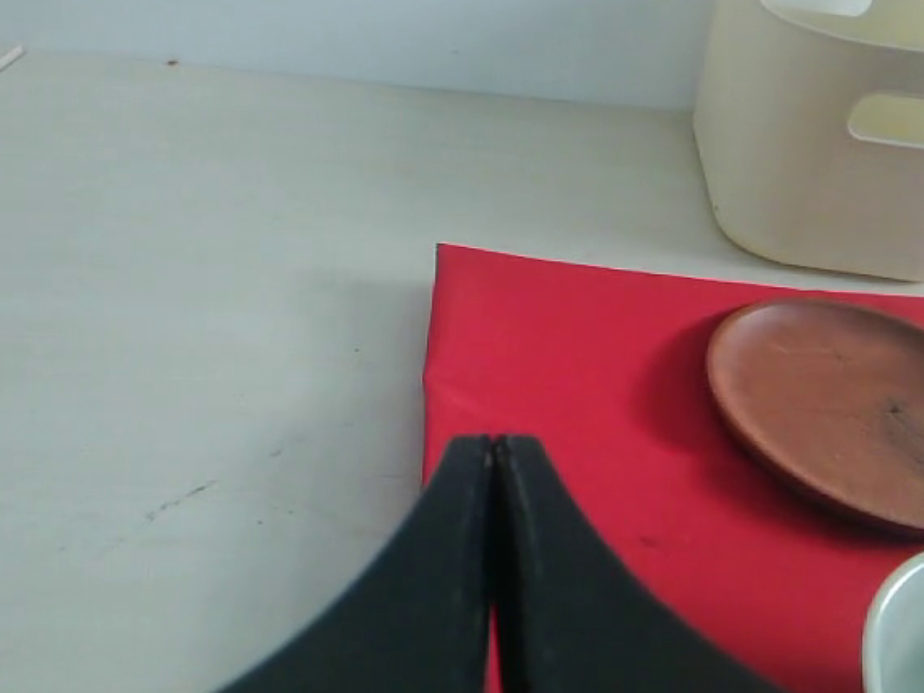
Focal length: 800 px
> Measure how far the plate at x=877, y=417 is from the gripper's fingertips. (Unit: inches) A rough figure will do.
Something like 12 inches.
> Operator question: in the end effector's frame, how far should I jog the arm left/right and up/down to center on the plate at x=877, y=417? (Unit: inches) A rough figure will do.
Shift 7 inches right and 5 inches down.
